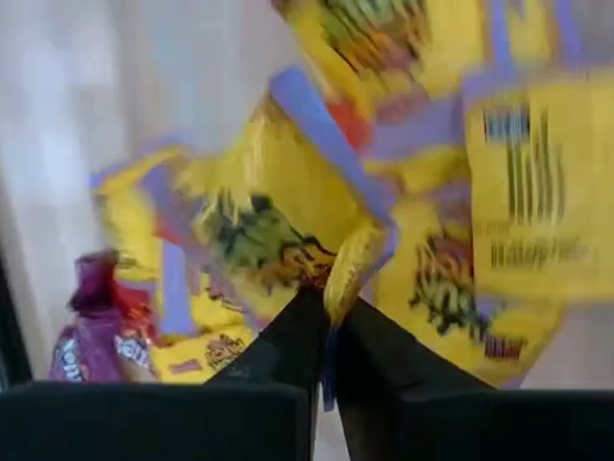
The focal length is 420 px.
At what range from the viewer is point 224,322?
22.6cm

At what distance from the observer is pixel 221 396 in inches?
1.43

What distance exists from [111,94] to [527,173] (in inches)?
8.43

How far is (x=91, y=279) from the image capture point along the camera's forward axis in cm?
26.5

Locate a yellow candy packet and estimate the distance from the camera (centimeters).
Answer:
[358, 265], 9.1 centimeters

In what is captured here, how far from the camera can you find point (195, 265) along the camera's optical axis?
22.7 centimetres

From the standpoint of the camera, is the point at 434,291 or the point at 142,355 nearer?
the point at 434,291

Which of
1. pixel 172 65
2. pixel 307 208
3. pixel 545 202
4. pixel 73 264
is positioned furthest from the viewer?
pixel 73 264

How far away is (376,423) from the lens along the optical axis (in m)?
0.069

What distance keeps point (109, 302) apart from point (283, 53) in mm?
193

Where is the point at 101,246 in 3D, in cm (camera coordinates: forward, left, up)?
(27.3, 13.9, -1.1)

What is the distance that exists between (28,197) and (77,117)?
0.097 meters

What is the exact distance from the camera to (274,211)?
108 millimetres

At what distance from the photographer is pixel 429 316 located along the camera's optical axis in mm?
164

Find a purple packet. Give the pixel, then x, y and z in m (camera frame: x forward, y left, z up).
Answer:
(94, 339), at (0.266, 0.142, -0.073)

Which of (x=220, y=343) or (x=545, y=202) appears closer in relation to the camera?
(x=545, y=202)

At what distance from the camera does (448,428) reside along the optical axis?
0.137 ft

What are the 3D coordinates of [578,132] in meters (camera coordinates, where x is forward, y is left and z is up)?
(0.132, -0.084, 0.030)

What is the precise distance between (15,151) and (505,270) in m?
0.329
